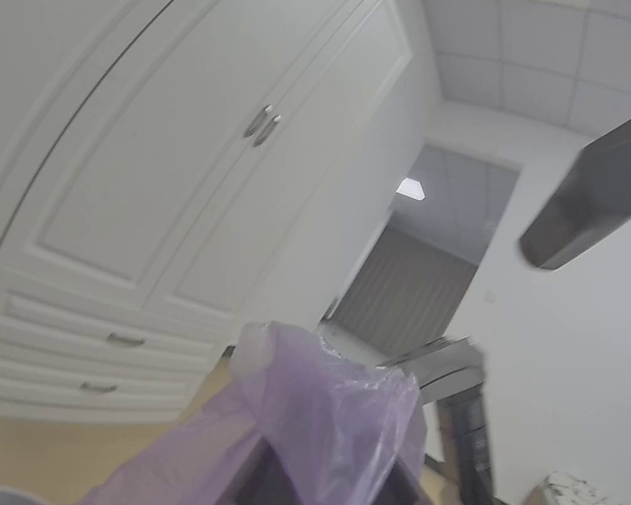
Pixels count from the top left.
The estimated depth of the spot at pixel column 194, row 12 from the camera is 56.6 centimeters.
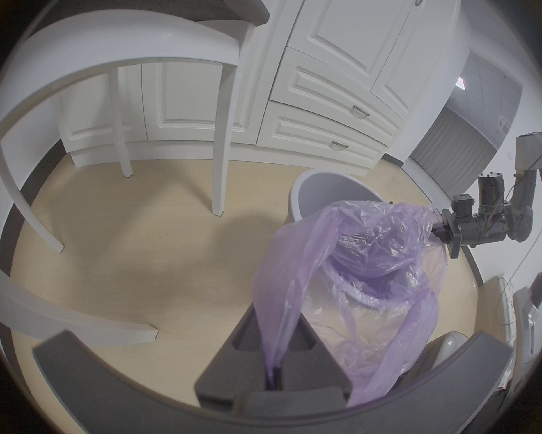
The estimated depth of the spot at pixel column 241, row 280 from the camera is 32.1 centimeters.
